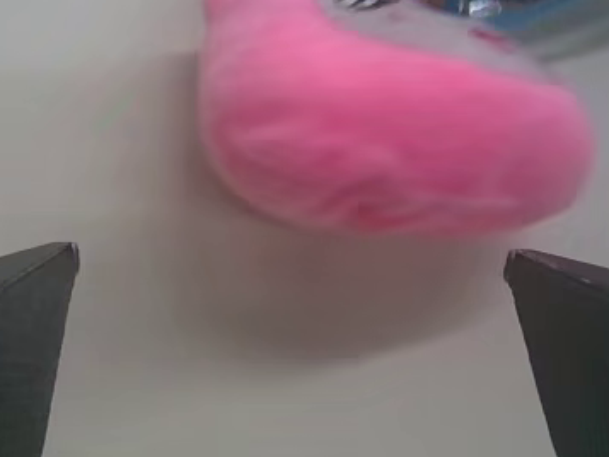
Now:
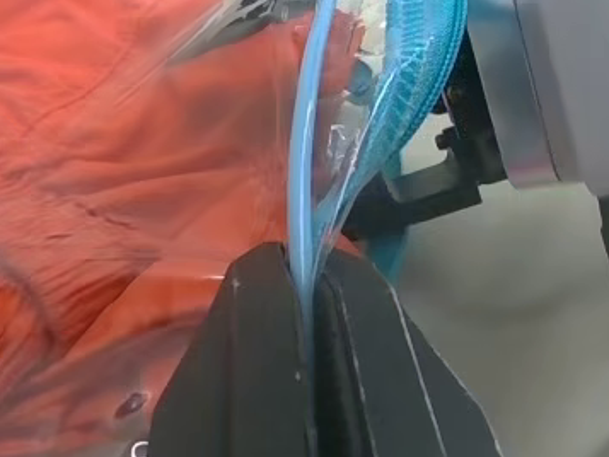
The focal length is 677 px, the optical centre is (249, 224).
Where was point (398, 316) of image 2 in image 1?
on the gripper
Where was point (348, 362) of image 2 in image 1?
on the gripper
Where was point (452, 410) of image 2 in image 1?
on the gripper
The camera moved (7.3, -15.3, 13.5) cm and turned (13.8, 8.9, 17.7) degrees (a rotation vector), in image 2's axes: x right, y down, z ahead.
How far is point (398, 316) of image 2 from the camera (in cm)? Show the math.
In image 1: it moves with the camera, so can't triangulate
Depth by eye ≈ 7.4 cm
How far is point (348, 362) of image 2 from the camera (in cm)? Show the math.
In image 1: it moves with the camera, so can't triangulate
Depth by eye ≈ 6.8 cm
